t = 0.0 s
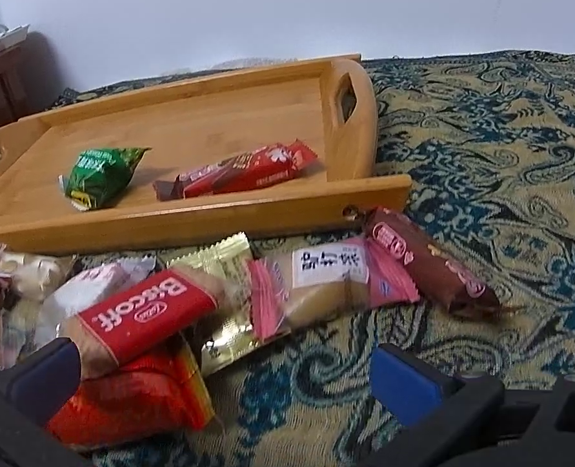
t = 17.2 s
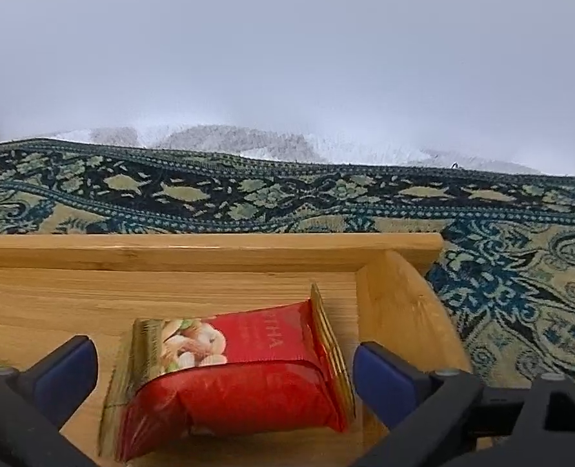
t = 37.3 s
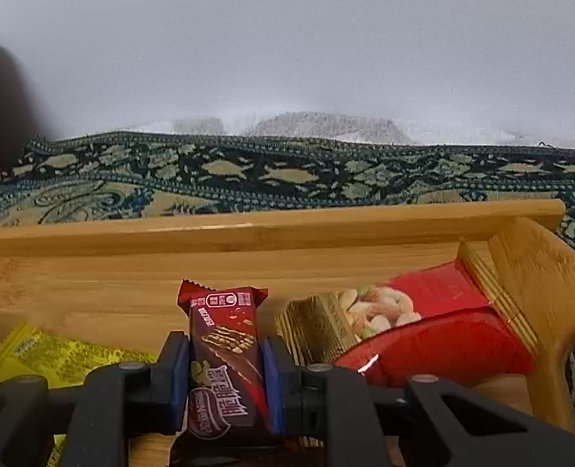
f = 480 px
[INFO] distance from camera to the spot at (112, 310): 22 centimeters
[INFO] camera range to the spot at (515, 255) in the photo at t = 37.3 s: 20 centimeters
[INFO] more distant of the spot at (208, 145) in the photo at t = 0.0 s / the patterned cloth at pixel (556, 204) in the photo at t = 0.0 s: the spot at (208, 145) in the photo at t = 0.0 s
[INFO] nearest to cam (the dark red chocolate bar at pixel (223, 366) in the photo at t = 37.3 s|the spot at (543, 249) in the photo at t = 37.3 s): the dark red chocolate bar at pixel (223, 366) in the photo at t = 37.3 s
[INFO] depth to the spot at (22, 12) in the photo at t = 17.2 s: 37 centimeters
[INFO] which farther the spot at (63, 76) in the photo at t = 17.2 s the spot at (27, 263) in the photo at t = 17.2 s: the spot at (63, 76) in the photo at t = 17.2 s
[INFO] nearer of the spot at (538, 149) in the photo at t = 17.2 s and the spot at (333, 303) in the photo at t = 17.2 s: the spot at (333, 303) in the photo at t = 17.2 s
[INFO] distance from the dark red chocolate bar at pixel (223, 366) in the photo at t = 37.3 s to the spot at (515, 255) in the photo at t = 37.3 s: 14 centimeters
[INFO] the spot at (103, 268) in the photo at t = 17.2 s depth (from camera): 24 centimeters
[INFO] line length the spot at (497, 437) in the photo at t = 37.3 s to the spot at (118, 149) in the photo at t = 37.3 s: 40 centimeters
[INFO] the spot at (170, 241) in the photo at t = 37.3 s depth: 24 centimeters
